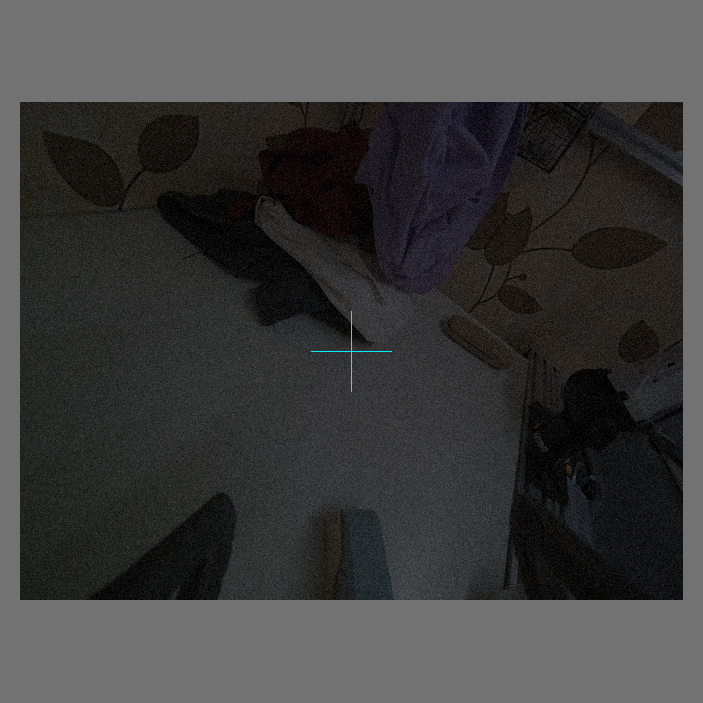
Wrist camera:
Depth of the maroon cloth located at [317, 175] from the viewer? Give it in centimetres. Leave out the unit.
42.4
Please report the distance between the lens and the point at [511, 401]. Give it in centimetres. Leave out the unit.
52.0
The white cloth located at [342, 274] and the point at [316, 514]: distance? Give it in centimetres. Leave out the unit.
28.5
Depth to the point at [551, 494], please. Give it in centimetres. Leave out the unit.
39.7
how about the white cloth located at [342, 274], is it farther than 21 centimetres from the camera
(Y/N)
Y
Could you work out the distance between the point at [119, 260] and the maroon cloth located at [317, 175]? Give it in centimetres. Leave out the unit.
29.1
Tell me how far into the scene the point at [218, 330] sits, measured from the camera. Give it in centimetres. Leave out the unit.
37.9
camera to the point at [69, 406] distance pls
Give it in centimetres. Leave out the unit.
26.9
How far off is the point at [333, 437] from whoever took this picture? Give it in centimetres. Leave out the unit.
33.8
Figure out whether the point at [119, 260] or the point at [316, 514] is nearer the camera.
point at [316, 514]
